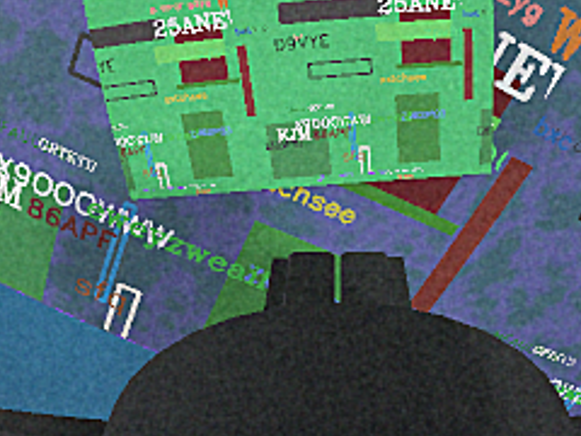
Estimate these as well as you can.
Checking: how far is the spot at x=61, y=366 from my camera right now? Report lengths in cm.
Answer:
128.4 cm
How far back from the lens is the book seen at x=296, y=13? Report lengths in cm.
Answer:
19.6 cm
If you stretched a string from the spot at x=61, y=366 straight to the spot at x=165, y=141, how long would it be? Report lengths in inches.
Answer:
47.8 in
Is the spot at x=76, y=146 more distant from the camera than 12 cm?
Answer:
Yes
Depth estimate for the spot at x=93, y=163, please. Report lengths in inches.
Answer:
9.7 in
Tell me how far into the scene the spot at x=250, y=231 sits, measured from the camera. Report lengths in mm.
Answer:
258 mm
